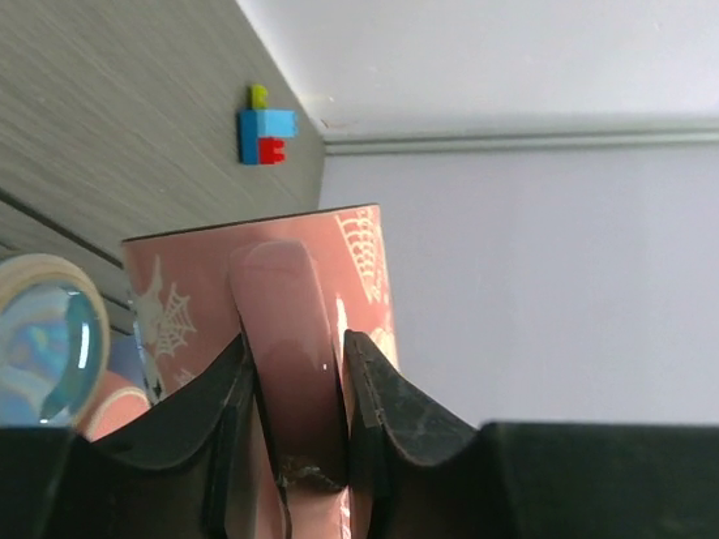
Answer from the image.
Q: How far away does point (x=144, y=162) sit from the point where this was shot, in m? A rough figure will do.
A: 0.49
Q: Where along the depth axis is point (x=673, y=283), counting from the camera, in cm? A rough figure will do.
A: 84
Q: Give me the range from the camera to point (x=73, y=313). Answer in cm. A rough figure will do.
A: 23
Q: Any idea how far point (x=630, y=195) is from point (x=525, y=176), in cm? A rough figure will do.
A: 15
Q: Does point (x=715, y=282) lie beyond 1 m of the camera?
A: no
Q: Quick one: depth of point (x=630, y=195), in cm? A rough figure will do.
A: 89
